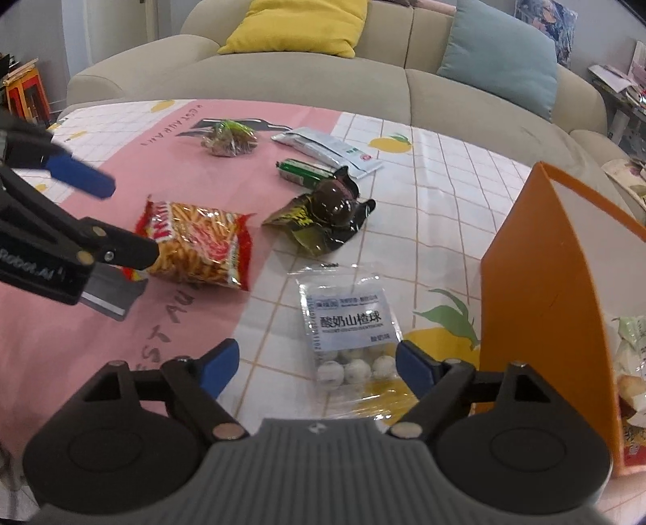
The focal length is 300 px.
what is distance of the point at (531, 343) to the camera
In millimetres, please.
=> 134
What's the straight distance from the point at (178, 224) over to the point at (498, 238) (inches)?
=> 10.0
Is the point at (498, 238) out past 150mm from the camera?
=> yes
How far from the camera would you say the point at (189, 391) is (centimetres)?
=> 7.1
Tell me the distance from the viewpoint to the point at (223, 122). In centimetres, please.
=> 30.9
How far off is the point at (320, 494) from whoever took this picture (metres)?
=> 0.039
